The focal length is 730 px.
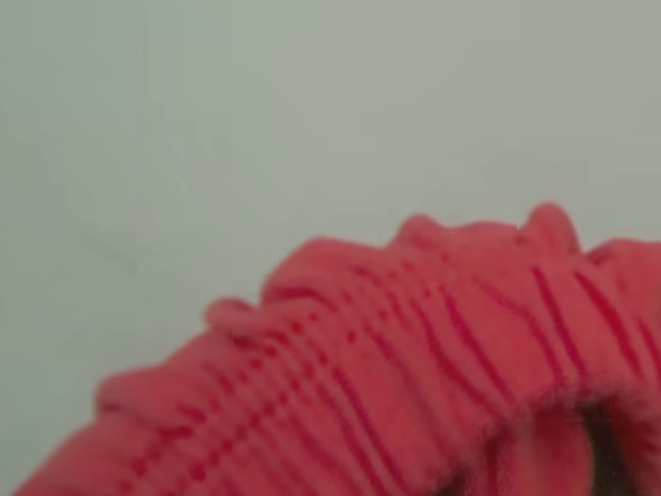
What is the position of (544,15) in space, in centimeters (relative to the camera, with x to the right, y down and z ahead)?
(13.6, -15.2, 45.7)

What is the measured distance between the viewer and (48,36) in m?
0.442

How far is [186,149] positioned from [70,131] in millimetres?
61

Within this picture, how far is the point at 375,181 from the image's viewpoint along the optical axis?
0.485 meters

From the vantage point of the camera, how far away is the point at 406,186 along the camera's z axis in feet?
1.601

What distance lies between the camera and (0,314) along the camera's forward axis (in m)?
0.492

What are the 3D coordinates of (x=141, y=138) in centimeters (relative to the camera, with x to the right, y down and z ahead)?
(-10.6, -6.4, 46.5)

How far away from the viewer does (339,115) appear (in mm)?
469

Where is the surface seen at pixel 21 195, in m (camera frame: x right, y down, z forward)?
(-0.172, -0.030, 0.470)

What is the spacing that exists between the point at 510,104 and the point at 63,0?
263mm

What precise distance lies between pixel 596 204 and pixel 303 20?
23.6 cm

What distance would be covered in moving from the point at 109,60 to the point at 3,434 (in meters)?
0.248

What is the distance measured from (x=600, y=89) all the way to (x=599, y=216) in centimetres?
9.2

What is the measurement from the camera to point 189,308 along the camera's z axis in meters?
0.503

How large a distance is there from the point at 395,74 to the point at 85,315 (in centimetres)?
24.3

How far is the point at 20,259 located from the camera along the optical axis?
1.581 ft

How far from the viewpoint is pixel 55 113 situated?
1.495ft

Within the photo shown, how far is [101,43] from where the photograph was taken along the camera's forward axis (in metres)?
0.445
